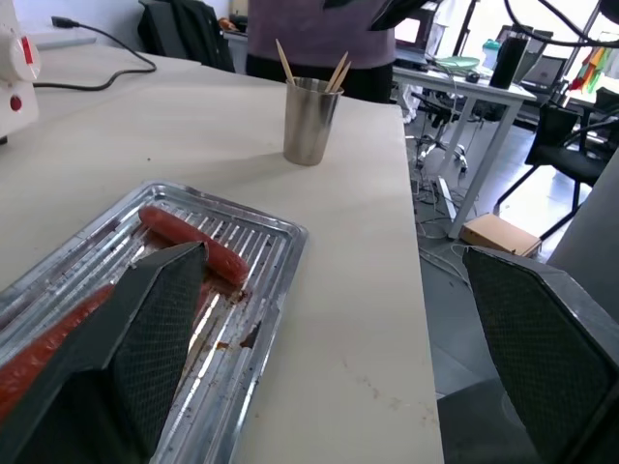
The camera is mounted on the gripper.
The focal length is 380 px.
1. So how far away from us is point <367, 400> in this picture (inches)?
approx. 7.7 inches
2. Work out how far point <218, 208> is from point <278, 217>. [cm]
approx. 4.8 centimeters
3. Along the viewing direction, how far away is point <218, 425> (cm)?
approx. 16.5 centimeters
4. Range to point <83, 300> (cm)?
approx. 20.4 centimeters
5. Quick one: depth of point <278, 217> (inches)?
approx. 12.2 inches
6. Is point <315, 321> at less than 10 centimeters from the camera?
no
